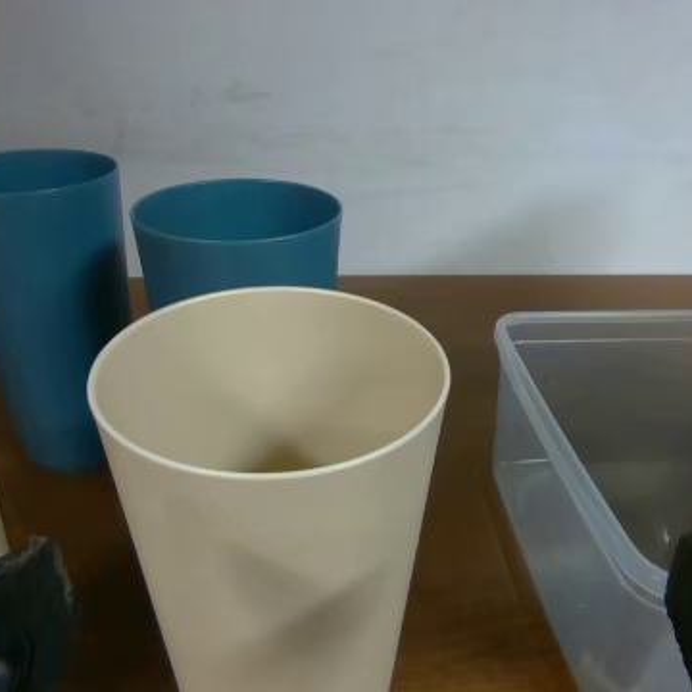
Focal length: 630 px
Relative to the container @ 612,373, the blue cup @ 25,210 is on the left in the image.
the on-screen vertical direction for getting the blue cup to the container @ 612,373 is down
